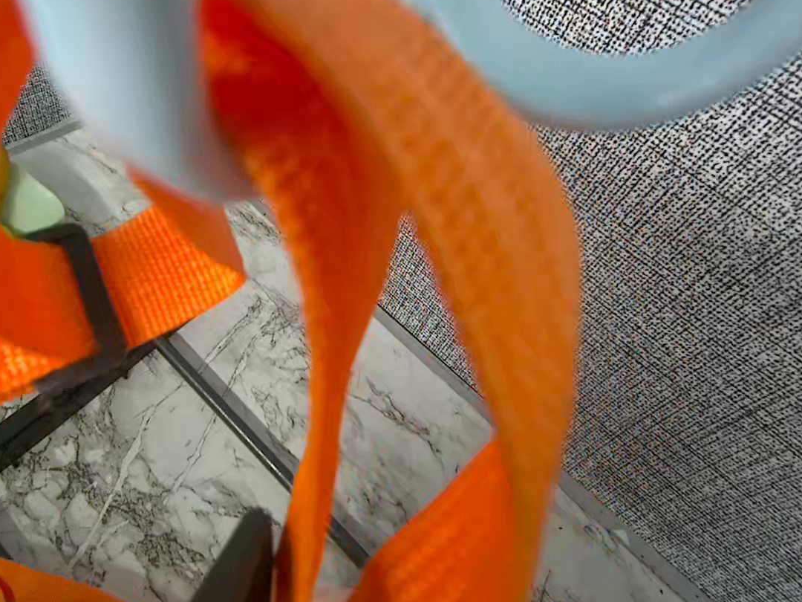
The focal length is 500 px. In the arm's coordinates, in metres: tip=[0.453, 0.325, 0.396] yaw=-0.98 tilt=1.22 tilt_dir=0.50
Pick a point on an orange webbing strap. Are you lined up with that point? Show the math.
Orange webbing strap: at (21, 586)
Where the gripper would land, going straight down: (355, 541)
Error right in the picture ≈ -0.149 m
Error up in the picture ≈ 0.047 m (as if seen from straight overhead; perspective puts the point's pixel below the landing spot)
Picture right, in the arm's axes = (cos(yaw), sin(yaw)) = (cos(-0.98), sin(-0.98)) = (0.557, -0.830)
Picture up, in the arm's axes = (-sin(yaw), cos(yaw)) = (0.830, 0.557)
Move = error right · picture right + error up · picture up = -0.149 · (0.557, -0.830) + 0.047 · (0.830, 0.557) = (-0.044, 0.150) m
New position = tip + move = (0.453, 0.325) + (-0.044, 0.150) = (0.409, 0.475) m
Length of the move = √((-0.044)² + 0.150²) = 0.156 m
Lined up (within 0.02 m)? 0.156 ≥ 0.02, so no
